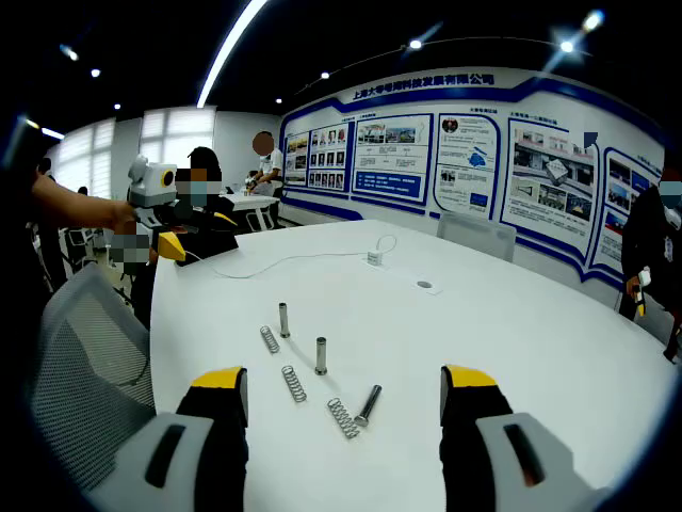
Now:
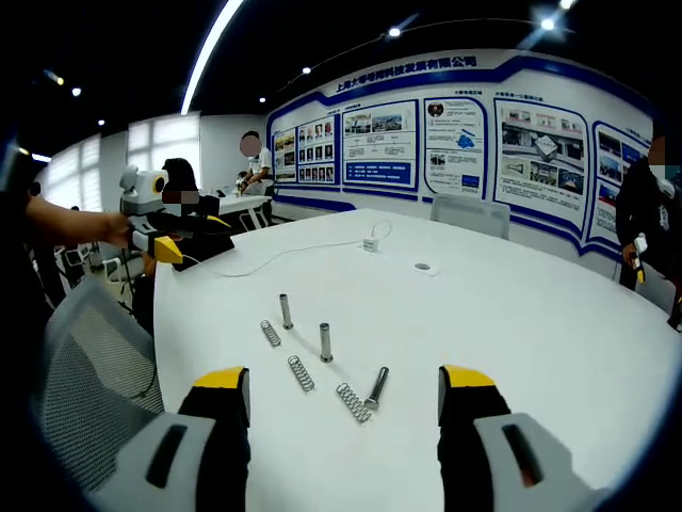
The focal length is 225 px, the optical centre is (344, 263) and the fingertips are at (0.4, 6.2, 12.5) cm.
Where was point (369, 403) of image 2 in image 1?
[358, 420]
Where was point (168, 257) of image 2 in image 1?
[171, 254]
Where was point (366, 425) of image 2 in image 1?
[354, 441]
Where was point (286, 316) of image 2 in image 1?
[283, 325]
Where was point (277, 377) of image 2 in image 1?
[271, 385]
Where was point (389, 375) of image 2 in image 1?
[381, 394]
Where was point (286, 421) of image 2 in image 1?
[276, 430]
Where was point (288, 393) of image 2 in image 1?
[280, 402]
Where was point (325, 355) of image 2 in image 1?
[320, 368]
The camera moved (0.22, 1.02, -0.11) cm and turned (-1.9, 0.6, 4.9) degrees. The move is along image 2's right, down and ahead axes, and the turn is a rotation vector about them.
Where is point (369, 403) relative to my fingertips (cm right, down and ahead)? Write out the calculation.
Same point in image 1: (358, 420)
Lens distortion: too large to triangulate
Estimated depth ≈ 20.7 cm
Right of the camera ≈ 2.6 cm
Down from the camera ≈ 15.0 cm
From the fingertips = (right, down, depth) - fingertips = (2.6, 15.0, 20.7) - (0.4, 6.2, 12.5) = (2.2, 8.8, 8.2) cm
Between the fingers? no
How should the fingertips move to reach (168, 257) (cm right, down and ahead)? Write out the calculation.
Same point in image 1: (171, 254)
Lens distortion: too large to triangulate
Estimated depth ≈ 19.9 cm
Right of the camera ≈ -20.1 cm
Down from the camera ≈ -0.7 cm
From the fingertips = (right, down, depth) - fingertips = (-20.1, -0.7, 19.9) - (0.4, 6.2, 12.5) = (-20.5, -6.9, 7.4) cm
Between the fingers? no
